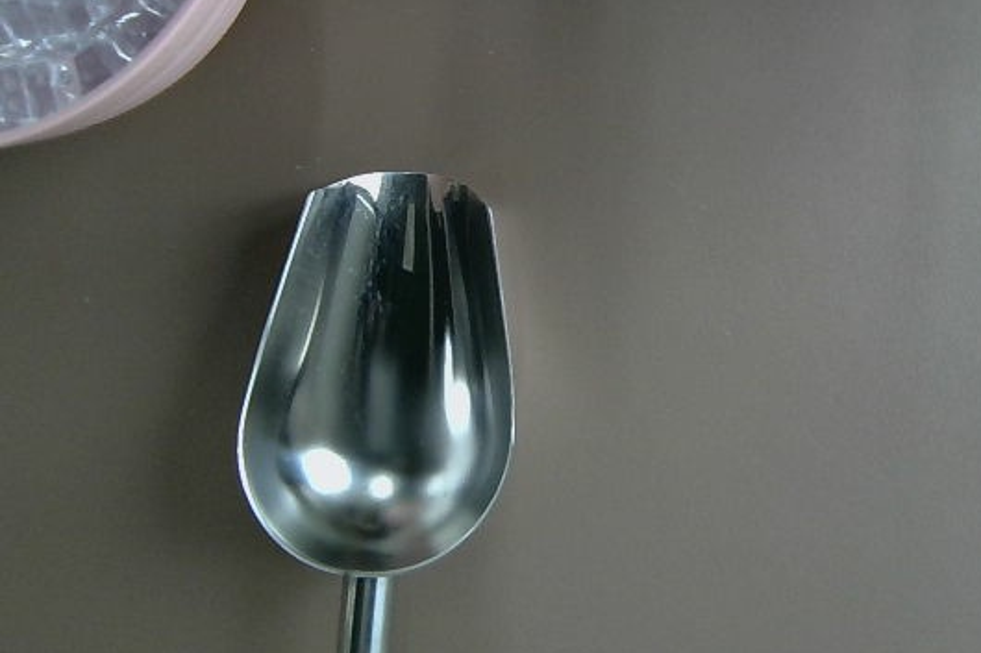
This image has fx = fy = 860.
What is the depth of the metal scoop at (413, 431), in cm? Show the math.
True span ~ 9.7 cm
Endpoints: (239, 431), (511, 431)
Apparent span = 511 - 239 = 272 px
Distance from the camera = focal length * true span / apparent span = 860 * 9.7 / 272 = 30.7 cm
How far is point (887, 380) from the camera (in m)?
0.351
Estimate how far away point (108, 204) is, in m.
0.341
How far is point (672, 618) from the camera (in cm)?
35.0
